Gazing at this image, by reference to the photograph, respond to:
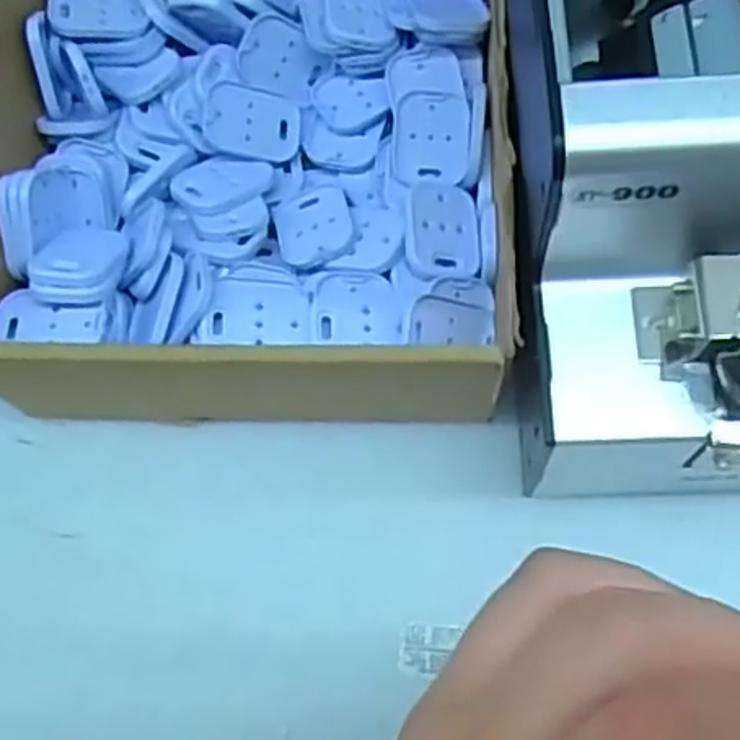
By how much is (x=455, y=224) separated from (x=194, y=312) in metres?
0.103

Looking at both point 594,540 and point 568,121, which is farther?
point 594,540

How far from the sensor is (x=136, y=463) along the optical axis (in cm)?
35.9

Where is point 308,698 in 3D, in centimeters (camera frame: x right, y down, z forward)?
(-2.1, 11.3, 32.2)

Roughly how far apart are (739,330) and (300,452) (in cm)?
16.4

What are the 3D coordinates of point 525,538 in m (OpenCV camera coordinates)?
(0.056, 0.061, 0.338)

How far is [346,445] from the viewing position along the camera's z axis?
352mm

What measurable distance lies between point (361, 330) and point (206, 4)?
0.148m

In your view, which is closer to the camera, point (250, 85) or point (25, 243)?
point (25, 243)

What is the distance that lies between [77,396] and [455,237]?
151 millimetres

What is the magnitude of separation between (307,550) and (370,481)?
1.34 inches

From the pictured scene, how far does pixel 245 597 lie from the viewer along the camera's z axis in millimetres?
336

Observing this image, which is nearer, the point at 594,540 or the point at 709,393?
the point at 709,393

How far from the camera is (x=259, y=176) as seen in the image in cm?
37.4

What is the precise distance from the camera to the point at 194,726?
12.56 inches

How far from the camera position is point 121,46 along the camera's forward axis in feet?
1.234

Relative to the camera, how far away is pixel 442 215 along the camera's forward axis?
1.167 feet

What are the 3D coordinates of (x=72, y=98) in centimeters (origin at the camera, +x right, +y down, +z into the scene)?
(-12.1, -11.0, 38.1)

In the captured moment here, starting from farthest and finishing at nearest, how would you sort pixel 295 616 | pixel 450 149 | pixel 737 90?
pixel 450 149 > pixel 295 616 > pixel 737 90

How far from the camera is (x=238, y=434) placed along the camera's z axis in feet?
1.174

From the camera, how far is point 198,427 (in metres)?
0.359

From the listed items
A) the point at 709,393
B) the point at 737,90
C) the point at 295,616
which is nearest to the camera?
the point at 737,90

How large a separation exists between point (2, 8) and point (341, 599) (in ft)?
0.831
